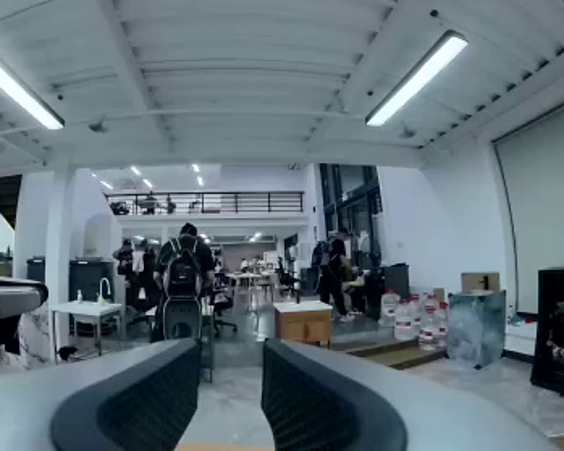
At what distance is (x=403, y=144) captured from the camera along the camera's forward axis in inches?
146.09

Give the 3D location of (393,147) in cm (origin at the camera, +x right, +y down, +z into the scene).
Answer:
(180.6, -122.1, 376.6)

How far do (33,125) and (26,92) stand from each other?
1.078 metres

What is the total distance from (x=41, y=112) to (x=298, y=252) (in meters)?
4.859

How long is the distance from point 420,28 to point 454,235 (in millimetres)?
2882

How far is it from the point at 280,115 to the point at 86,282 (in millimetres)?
3361

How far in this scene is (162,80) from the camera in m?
1.858

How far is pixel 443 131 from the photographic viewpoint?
10.731ft

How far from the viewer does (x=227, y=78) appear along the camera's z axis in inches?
78.65

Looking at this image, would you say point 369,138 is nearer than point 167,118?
No

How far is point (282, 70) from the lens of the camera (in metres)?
1.995

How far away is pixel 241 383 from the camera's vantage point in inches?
92.56

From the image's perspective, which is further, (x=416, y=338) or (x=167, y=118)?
(x=416, y=338)

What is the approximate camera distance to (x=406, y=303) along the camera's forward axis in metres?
3.204

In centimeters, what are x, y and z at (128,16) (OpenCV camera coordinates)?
(-97.4, -144.9, 114.7)

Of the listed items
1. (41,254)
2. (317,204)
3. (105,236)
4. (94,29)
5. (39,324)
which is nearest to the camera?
(94,29)

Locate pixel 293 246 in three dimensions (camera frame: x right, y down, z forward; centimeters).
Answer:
(25.3, 45.5, 533.4)

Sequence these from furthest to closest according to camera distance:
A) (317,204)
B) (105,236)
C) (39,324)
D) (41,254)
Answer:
(317,204)
(105,236)
(41,254)
(39,324)

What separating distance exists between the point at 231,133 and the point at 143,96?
1.324 m

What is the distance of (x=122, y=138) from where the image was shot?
2655mm

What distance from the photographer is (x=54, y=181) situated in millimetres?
2488

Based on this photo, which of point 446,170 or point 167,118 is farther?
point 446,170

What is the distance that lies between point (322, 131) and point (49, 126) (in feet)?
9.927
